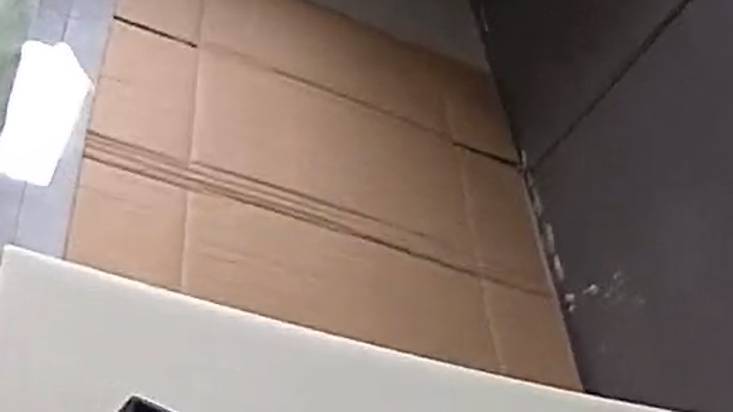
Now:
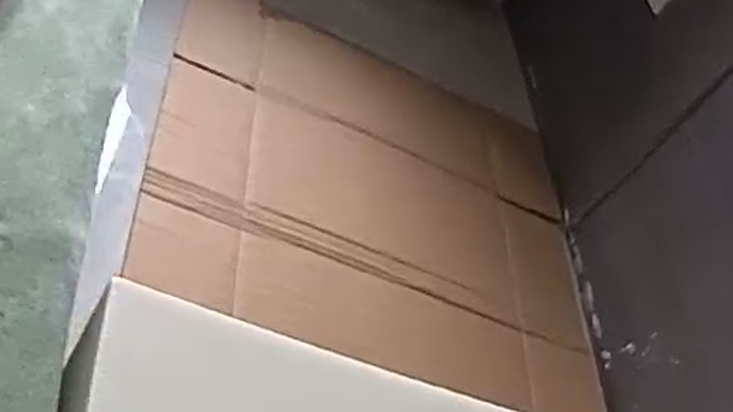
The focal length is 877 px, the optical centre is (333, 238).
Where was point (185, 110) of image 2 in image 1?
[126, 71]
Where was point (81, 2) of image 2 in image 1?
out of view
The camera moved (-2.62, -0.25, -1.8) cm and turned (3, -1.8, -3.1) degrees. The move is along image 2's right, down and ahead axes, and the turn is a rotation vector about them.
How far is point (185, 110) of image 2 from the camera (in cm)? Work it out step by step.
Same point in image 1: (126, 71)
Lens distortion: too large to triangulate
Depth by eye ≈ 110.5 cm
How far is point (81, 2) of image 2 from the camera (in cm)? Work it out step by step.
Same point in image 1: out of view, so can't triangulate
Depth by eye ≈ 41.7 cm
